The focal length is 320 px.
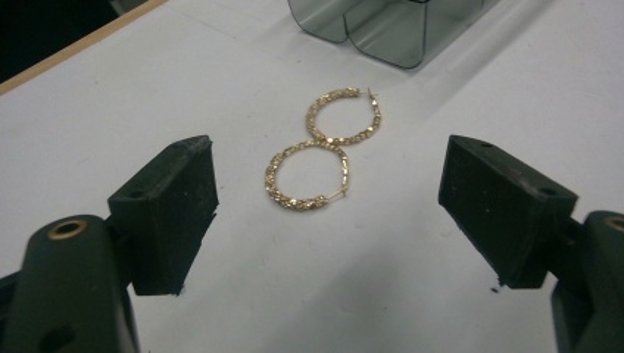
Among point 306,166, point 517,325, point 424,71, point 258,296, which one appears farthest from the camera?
point 424,71

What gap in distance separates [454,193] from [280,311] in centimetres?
8.1

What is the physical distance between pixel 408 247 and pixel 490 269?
0.103 ft

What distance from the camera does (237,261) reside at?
5.73 inches

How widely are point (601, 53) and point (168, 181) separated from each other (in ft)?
0.746

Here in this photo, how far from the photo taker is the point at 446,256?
0.127m

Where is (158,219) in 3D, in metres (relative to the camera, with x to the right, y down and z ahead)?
(-0.035, 0.009, 0.072)

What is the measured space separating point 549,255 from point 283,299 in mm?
94

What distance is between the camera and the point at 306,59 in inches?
9.09

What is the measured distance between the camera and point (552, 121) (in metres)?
0.155

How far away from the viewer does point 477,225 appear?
9.0cm

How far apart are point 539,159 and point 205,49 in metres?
0.257

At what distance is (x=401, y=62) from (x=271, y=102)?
8.7 cm

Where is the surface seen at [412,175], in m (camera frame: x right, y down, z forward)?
(0.048, -0.001, 0.153)

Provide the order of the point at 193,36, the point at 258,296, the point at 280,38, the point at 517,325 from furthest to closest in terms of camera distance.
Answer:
the point at 193,36
the point at 280,38
the point at 258,296
the point at 517,325

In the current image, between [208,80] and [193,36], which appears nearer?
[208,80]

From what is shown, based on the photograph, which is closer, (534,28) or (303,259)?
(303,259)

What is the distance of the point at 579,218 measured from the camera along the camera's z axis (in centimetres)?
12.4

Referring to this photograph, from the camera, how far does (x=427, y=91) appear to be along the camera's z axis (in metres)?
0.185

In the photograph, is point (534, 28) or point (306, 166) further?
point (534, 28)

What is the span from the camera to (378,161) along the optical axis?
16.3 cm

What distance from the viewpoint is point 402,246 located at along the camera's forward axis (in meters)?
0.134

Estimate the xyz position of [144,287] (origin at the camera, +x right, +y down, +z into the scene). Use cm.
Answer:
(-4.0, 2.6, 7.5)
